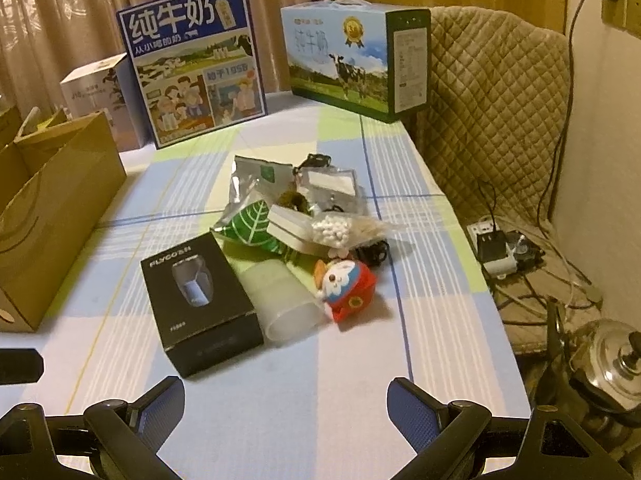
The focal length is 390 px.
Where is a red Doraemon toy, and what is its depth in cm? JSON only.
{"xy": [345, 283], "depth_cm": 31.2}
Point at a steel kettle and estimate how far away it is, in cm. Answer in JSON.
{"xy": [605, 375], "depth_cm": 40.0}
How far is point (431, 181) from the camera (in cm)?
47.5
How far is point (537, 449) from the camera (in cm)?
6.2
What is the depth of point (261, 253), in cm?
41.7
